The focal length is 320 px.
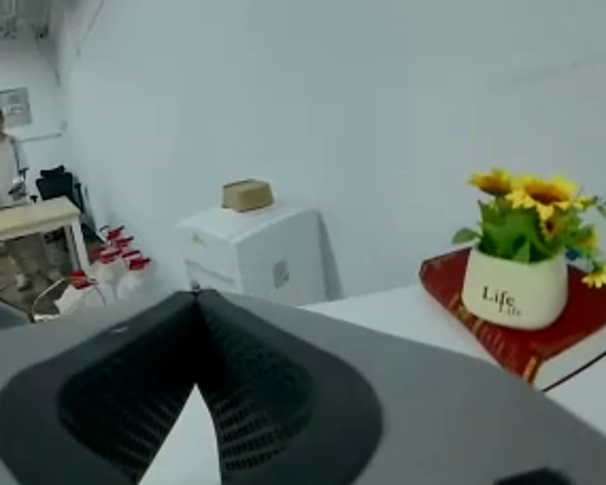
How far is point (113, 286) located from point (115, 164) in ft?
3.660

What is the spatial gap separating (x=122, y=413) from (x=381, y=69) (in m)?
0.745

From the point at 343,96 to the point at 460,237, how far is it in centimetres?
46.1

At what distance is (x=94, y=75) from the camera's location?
81.08 inches

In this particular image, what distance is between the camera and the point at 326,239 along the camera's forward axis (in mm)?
963

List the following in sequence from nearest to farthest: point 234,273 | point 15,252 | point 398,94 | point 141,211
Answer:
point 398,94, point 234,273, point 141,211, point 15,252

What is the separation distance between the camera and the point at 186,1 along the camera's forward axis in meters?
0.968

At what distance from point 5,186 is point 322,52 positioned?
308.9cm

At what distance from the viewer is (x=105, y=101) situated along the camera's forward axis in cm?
199.9

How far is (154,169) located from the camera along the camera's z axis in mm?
1675

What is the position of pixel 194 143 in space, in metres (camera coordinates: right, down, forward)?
(-0.458, -0.415, 1.284)

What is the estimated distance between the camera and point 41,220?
1.676 meters

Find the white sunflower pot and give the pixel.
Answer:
(519, 288)

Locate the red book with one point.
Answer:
(596, 337)

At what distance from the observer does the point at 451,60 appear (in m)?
0.556

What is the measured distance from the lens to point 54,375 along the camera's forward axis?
2.21 inches

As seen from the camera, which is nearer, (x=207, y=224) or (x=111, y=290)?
(x=207, y=224)

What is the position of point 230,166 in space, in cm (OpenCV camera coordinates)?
(-26.2, -27.3, 115.6)

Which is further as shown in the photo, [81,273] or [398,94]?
[81,273]
